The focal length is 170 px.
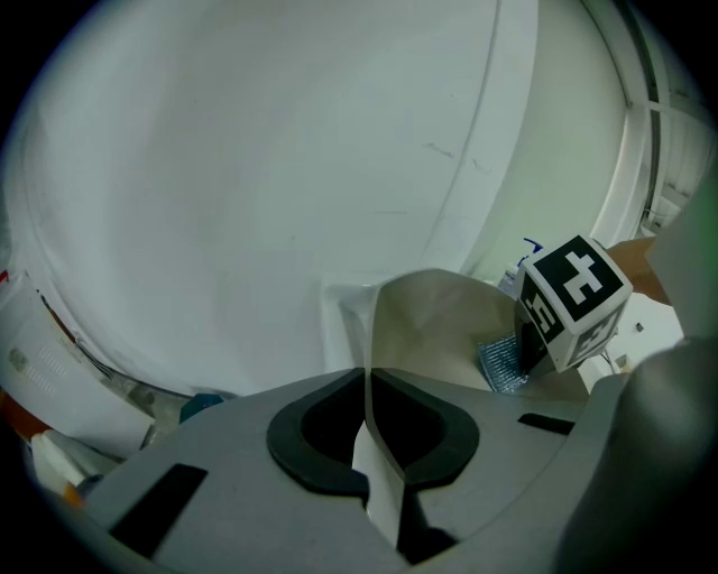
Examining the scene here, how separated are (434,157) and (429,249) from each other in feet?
0.443

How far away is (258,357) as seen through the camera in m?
0.344

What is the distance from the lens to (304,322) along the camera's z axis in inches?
11.97

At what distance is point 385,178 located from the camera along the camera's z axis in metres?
0.187

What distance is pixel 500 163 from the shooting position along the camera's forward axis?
7.17 inches

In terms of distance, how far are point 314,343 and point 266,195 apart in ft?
0.945

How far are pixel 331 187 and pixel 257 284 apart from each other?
0.181 metres

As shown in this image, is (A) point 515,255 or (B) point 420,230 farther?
(A) point 515,255

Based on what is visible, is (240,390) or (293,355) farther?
(240,390)

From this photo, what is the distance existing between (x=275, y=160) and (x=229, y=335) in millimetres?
335

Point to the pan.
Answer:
(432, 318)

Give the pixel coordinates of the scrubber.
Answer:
(500,364)

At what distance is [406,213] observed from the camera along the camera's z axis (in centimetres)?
21.9

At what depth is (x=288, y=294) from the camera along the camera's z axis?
0.263 metres

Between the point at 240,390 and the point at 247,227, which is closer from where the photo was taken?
the point at 247,227

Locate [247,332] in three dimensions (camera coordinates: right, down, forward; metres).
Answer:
(-0.230, 0.092, 0.297)

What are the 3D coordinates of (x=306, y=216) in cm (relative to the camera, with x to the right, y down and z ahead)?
(-7.0, -8.8, 20.0)

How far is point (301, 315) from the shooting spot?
0.962 ft

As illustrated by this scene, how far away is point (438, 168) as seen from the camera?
0.186 meters
